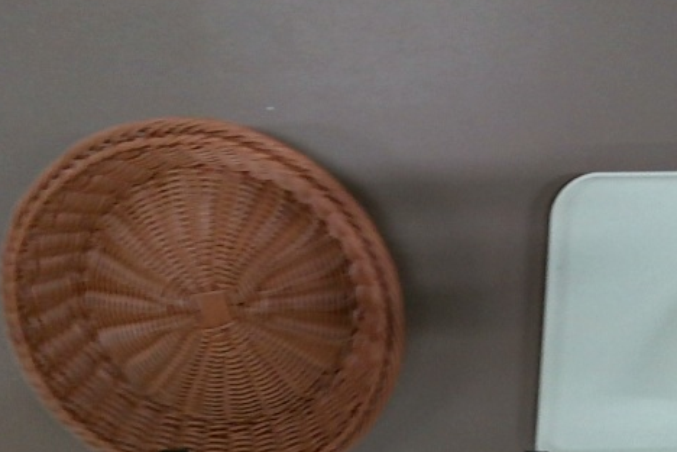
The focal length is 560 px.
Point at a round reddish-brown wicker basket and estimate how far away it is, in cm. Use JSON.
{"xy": [204, 300], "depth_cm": 44.5}
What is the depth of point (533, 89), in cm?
40.7
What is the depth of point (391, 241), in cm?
44.1
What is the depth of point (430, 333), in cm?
46.5
